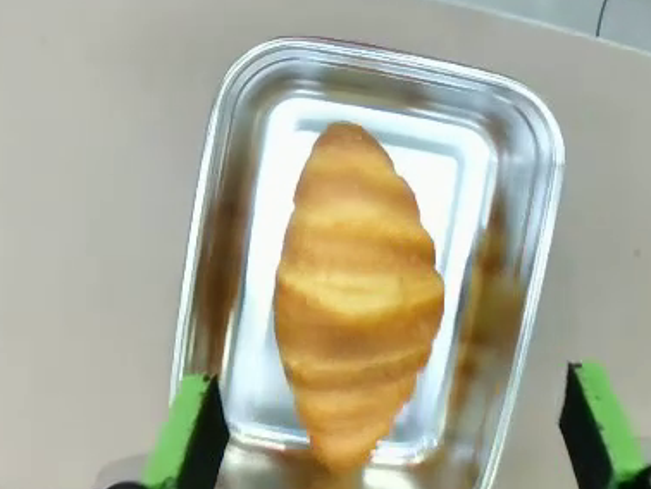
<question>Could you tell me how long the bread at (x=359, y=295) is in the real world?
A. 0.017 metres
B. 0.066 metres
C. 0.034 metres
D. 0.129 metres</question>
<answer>D</answer>
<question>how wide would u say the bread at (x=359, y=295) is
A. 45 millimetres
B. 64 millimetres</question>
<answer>B</answer>
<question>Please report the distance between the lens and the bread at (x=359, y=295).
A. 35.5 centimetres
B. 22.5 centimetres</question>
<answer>B</answer>
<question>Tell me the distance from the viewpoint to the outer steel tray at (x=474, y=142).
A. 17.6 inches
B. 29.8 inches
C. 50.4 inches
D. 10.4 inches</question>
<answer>D</answer>
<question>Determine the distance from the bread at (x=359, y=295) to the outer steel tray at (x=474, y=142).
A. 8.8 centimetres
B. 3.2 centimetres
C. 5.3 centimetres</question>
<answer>A</answer>
